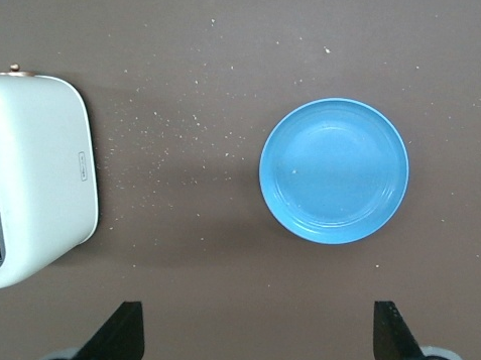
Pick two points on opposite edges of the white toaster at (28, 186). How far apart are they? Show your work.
Physical size: about 23.3 cm
Edges: (28, 73), (28, 275)
Size in the image = 275 - 73 = 202 px
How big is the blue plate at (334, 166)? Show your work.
Physical size: about 19.7 cm
Edges: (259, 171), (407, 171)
Size in the image = 407 - 259 = 148 px
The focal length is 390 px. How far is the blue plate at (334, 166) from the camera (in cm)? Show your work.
Depth = focal length * physical size / size in the image = 390 * 19.7 / 148 = 51.9 cm
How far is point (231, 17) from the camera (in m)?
0.508
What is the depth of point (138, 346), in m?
0.145
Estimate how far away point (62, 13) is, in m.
0.506
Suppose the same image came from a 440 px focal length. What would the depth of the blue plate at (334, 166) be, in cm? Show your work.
Depth = focal length * physical size / size in the image = 440 * 19.7 / 148 = 58.6 cm
